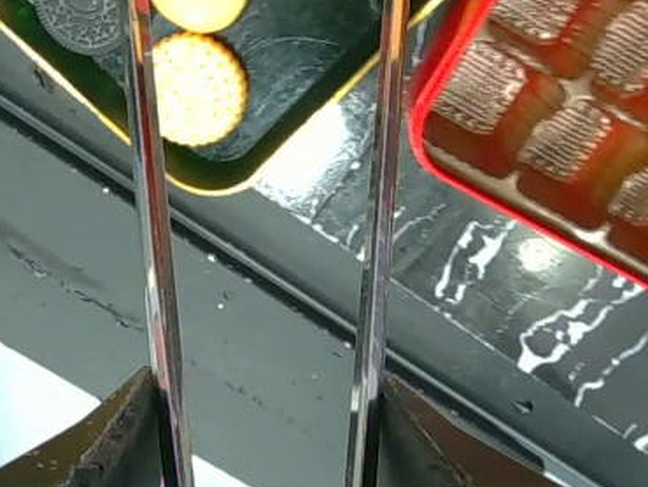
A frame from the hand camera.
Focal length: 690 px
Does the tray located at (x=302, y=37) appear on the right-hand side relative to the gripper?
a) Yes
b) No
a
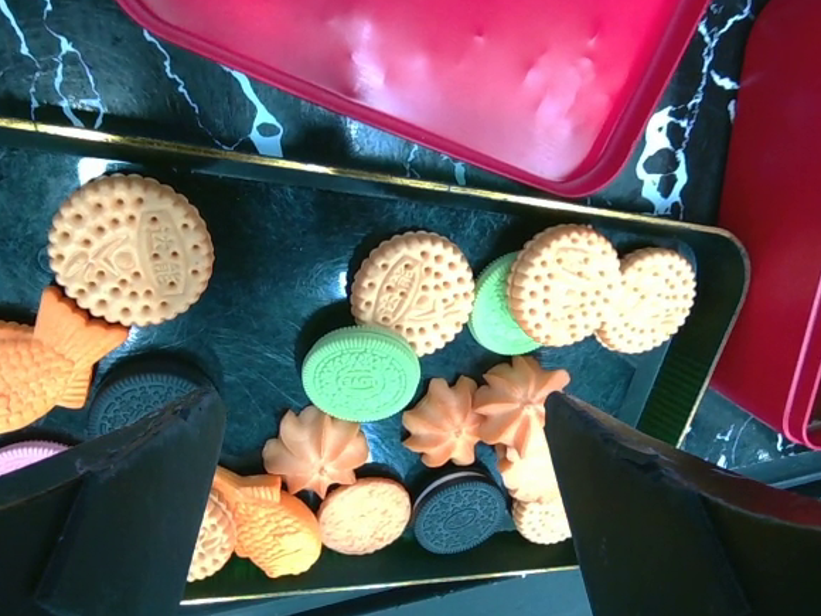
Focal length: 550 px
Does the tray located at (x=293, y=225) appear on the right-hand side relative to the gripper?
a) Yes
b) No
b
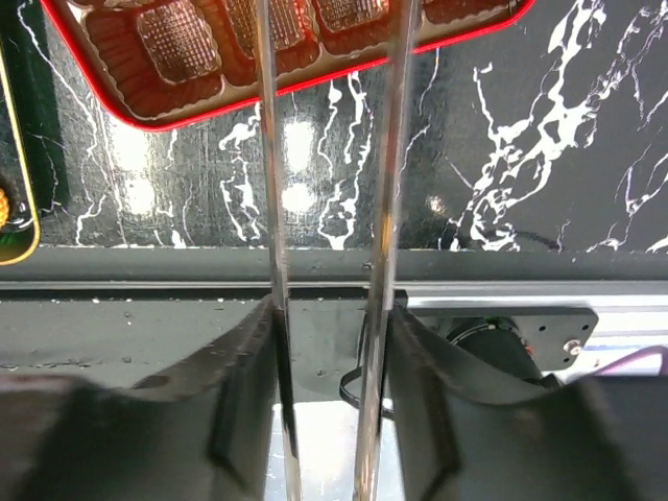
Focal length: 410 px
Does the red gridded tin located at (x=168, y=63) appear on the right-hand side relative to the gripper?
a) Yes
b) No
b
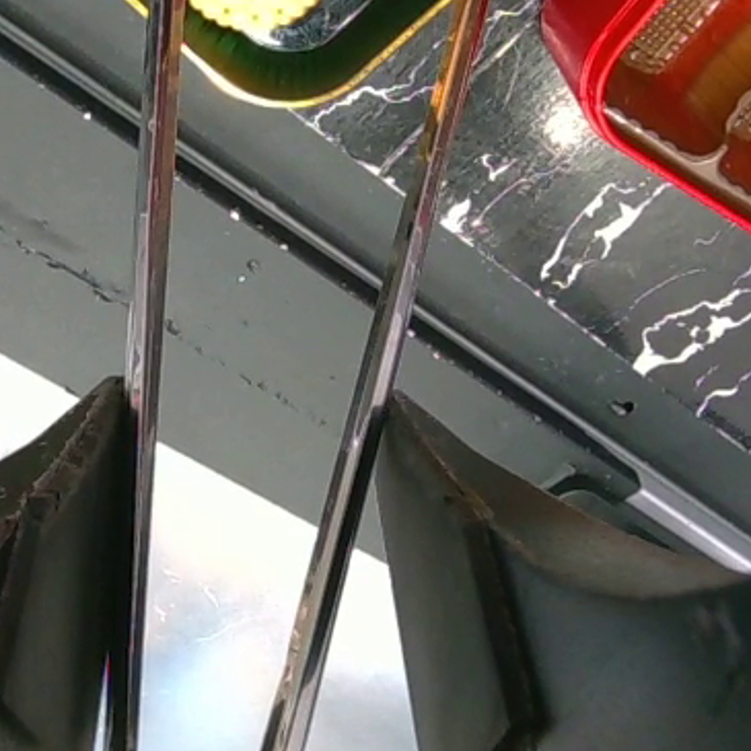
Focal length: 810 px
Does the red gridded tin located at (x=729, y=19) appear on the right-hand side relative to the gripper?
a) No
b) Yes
b
